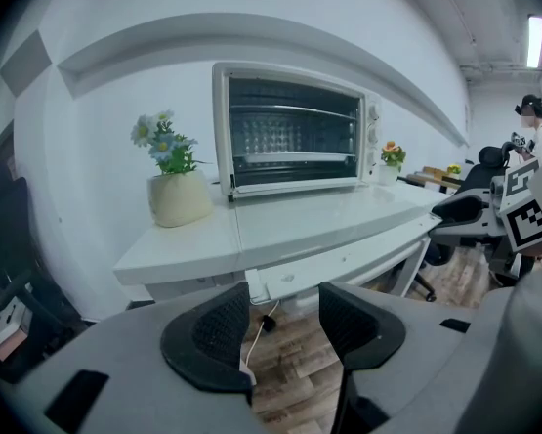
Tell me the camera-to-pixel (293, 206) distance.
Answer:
about 0.259m
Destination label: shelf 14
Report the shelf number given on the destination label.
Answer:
The destination label gives shelf 14.
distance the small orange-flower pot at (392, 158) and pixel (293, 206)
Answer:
about 0.385m
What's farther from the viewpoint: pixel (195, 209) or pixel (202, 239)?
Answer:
pixel (195, 209)
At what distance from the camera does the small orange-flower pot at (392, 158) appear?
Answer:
about 0.356m
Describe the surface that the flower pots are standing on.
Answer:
They are standing on a white tabletop against a wall.
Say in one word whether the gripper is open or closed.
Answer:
Open
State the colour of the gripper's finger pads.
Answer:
The gripper's finger pads are black.
